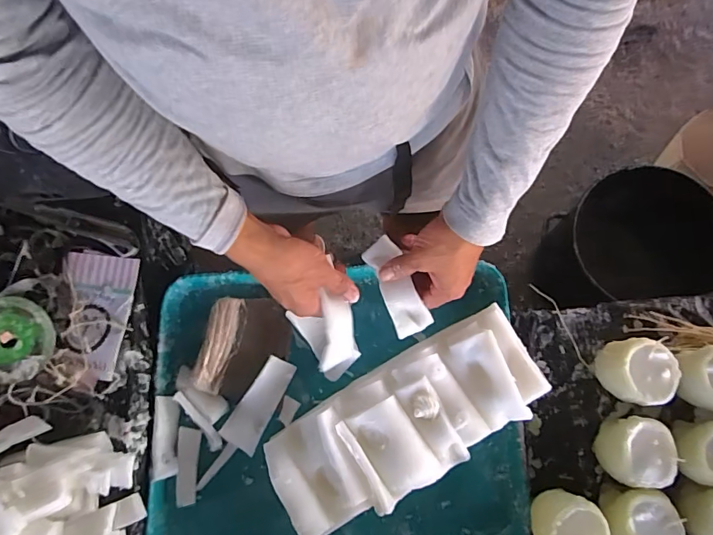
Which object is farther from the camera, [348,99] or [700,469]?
[700,469]

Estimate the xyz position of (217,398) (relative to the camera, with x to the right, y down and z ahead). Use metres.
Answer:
(-0.168, 0.159, 0.566)

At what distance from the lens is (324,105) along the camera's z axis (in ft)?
0.961

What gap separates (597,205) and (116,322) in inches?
43.38

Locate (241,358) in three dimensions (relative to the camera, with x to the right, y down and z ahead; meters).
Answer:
(-0.143, 0.114, 0.581)

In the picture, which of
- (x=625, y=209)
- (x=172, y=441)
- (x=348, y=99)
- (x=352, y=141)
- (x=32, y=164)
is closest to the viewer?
(x=348, y=99)

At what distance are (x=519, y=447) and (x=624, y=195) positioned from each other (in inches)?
33.27

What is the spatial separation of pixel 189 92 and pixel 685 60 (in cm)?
158.9

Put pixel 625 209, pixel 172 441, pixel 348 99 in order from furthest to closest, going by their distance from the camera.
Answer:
pixel 625 209 → pixel 172 441 → pixel 348 99

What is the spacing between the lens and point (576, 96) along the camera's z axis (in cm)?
37.4

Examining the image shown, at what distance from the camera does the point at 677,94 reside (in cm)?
129.2

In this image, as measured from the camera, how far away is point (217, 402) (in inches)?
22.25

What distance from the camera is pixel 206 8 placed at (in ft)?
0.757

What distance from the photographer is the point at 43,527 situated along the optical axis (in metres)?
0.469

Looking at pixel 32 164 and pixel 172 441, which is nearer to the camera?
pixel 172 441

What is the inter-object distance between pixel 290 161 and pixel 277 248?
0.117m

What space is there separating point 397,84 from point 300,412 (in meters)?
0.415

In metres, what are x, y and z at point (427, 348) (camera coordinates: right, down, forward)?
(0.085, 0.095, 0.540)

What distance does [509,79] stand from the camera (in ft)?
1.264

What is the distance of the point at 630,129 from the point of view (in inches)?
51.33

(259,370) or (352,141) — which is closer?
(352,141)

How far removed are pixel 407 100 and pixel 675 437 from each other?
47.0cm

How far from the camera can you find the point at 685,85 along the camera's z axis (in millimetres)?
1308
